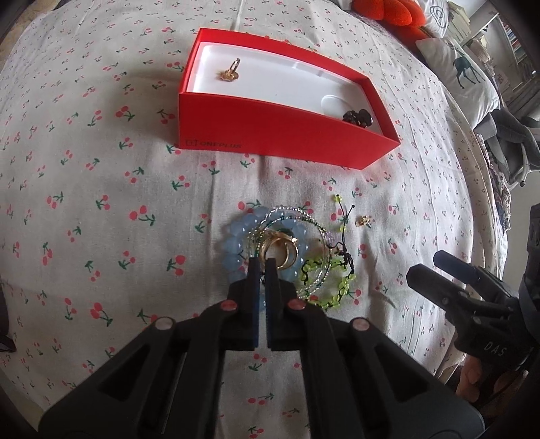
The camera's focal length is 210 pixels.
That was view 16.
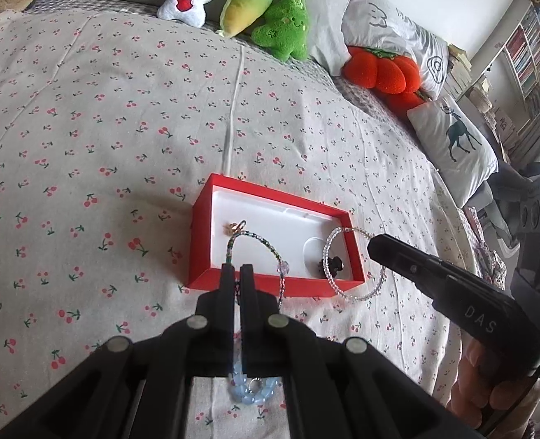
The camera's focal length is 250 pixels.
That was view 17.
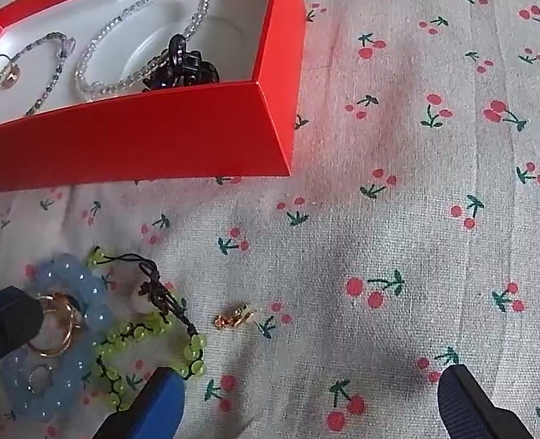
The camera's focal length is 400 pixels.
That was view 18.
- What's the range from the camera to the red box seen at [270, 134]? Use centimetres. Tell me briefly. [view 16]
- Estimated at 13.6 cm.
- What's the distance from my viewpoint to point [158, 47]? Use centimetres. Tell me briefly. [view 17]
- Depth: 30.9 cm.
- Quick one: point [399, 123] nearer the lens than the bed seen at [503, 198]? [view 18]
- No.
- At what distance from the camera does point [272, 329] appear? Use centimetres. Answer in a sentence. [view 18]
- I'd say 13.3 cm.
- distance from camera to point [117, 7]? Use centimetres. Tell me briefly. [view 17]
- 35.1 cm from the camera.
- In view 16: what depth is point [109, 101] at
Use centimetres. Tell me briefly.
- Roughly 12.5 cm.
